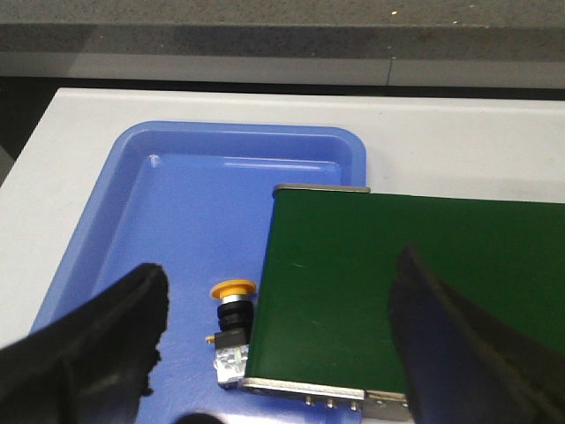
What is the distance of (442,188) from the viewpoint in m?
0.429

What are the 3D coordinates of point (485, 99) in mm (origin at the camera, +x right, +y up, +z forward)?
(232, 106, 499)

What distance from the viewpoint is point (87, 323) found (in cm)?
7.9

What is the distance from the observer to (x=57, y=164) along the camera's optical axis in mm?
487

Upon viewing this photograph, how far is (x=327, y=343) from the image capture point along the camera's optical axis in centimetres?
28.8

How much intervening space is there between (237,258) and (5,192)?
0.894ft

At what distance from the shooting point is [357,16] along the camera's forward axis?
443 millimetres

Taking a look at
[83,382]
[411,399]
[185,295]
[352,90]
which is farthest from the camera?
[352,90]

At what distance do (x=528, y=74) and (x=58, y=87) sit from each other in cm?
56.5

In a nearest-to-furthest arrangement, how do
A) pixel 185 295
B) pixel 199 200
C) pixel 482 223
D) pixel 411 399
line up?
pixel 411 399 < pixel 482 223 < pixel 185 295 < pixel 199 200

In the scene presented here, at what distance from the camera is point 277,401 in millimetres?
329

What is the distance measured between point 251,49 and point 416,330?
427 mm

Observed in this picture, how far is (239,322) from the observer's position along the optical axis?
0.338 m

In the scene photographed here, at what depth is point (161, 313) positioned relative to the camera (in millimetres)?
105

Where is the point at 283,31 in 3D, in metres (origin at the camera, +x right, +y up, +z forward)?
(0.001, 0.166, 0.449)

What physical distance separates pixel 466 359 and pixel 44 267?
42.5 centimetres

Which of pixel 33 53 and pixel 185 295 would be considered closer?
pixel 185 295

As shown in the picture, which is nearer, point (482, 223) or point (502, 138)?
point (482, 223)

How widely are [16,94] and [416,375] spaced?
64.4cm

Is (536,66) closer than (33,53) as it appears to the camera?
Yes

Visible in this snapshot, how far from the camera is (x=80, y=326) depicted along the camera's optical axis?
78mm

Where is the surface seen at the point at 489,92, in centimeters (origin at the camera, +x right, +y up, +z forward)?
(23.2, 11.3, 49.2)

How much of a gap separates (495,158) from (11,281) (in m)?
0.486
